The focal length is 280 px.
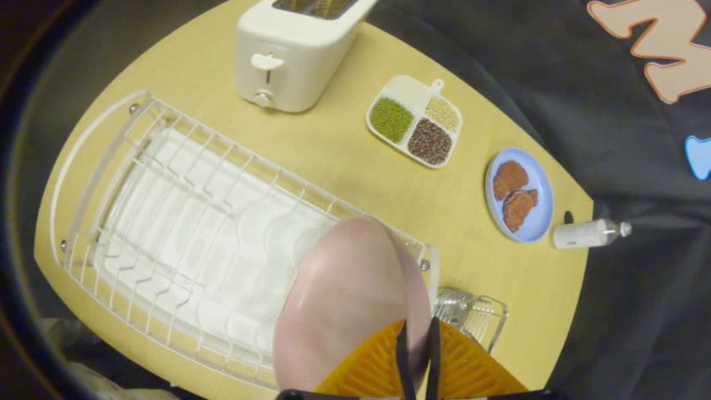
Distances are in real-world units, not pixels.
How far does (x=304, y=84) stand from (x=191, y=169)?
0.666 feet

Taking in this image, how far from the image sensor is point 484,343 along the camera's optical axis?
0.413m

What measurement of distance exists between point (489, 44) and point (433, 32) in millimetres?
140

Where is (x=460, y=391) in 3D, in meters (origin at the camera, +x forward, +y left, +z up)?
(0.067, -0.031, -0.074)

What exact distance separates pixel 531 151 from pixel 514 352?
0.523 meters

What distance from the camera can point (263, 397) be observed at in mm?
304

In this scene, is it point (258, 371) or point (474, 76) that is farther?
point (474, 76)

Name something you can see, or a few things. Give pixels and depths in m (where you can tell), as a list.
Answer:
- pale pink plate (347,299)
- small wire basket (479,312)
- small white bottle (587,233): 0.403 m
- white toaster (297,42): 0.248 m
- wooden table (352,148): 0.421 m
- white wire dish rack (155,215)

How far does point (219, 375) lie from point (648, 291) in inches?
46.54

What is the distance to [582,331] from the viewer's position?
623 millimetres

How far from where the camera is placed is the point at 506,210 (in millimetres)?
459

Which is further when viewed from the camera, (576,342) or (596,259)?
(596,259)

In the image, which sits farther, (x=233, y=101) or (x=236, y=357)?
(x=233, y=101)

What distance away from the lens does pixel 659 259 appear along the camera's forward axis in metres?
0.487

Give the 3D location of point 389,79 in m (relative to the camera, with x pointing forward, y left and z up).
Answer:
(0.465, -0.049, 0.256)

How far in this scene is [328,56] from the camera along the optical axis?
289mm

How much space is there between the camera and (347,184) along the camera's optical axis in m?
0.407

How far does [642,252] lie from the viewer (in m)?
0.568
